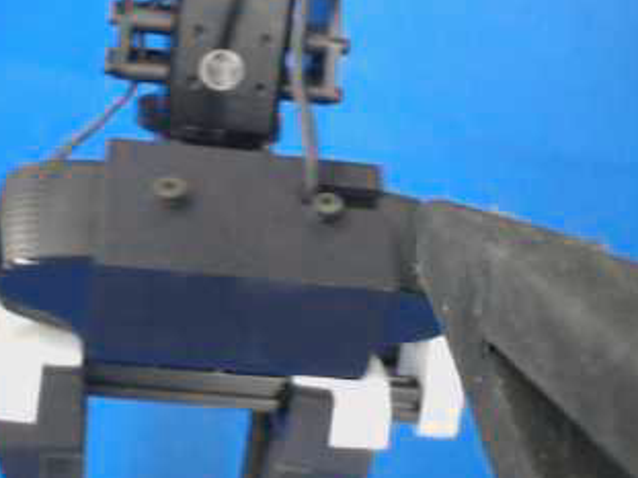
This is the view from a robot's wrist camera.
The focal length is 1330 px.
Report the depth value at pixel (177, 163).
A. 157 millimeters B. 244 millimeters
B
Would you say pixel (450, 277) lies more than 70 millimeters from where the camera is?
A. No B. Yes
B
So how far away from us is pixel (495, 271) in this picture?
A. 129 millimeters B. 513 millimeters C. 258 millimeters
A
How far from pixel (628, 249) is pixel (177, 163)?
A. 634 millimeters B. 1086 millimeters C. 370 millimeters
C
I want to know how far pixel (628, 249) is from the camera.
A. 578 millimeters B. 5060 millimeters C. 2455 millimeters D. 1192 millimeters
A
